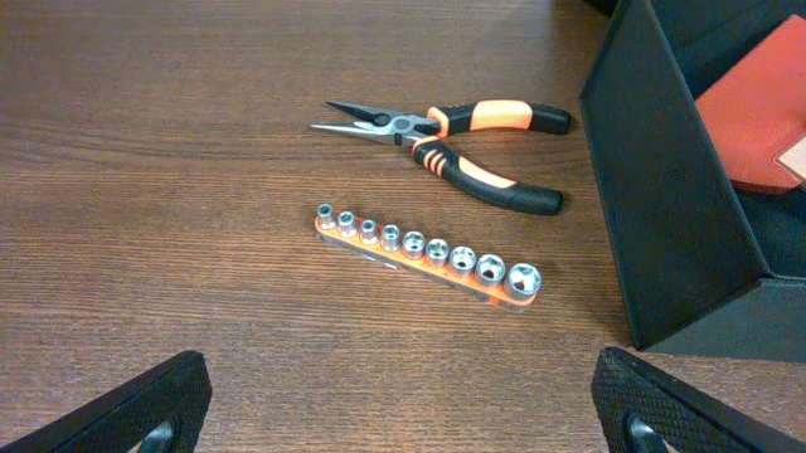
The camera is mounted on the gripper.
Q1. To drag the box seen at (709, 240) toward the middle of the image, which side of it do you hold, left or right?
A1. Left

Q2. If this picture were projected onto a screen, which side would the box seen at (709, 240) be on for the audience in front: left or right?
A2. Right

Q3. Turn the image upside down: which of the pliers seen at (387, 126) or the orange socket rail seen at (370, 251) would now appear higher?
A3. The orange socket rail

